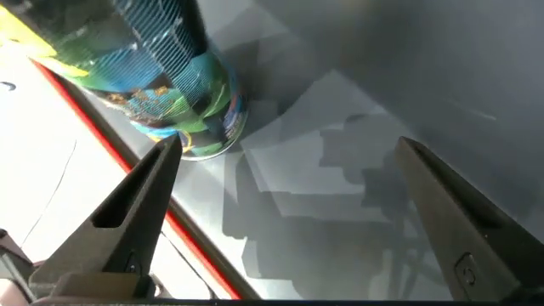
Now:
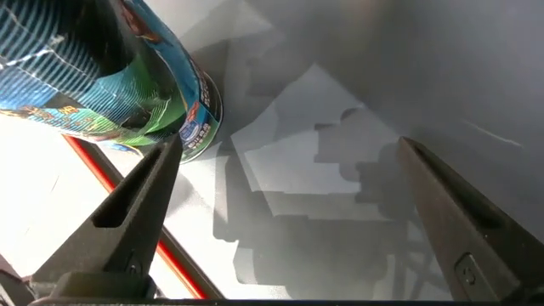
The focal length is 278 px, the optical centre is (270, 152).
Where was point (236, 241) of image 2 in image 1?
[245, 238]
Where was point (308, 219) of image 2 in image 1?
[313, 219]
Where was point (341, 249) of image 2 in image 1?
[344, 248]
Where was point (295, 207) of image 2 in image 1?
[301, 207]
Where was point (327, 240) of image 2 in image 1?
[331, 240]
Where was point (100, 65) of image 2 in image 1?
moved
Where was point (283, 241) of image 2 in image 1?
[289, 239]
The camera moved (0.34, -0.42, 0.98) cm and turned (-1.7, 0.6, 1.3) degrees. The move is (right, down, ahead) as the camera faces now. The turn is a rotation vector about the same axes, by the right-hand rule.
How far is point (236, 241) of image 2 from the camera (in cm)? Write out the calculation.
Match in image 1: (245, 238)
Lens distortion: small
Corrected for the turn = (245, 238) rotated by (1.7, -0.6, -1.3) degrees = (244, 230)
Shift in y = 230 - 241 = -11 px
Pixels from centre = 230 - 152 = 78 px
Depth = (focal length * move down - pixels from centre * move ahead) / shift = (278 * (-0.42) - 78 * 0.98) / (-11) = (-116.76 - 76.44) / (-11) = -193.2 / (-11) = 17.6 cm
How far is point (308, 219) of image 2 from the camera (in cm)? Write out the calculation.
Match in image 1: (313, 219)
Lens distortion: small
Corrected for the turn = (313, 219) rotated by (1.7, -0.6, -1.3) degrees = (311, 209)
Shift in y = 209 - 219 = -10 px
Pixels from centre = 209 - 152 = 57 px
Depth = (focal length * move down - pixels from centre * move ahead) / shift = (278 * (-0.42) - 57 * 0.98) / (-10) = (-116.76 - 55.86) / (-10) = -172.62 / (-10) = 17.3 cm
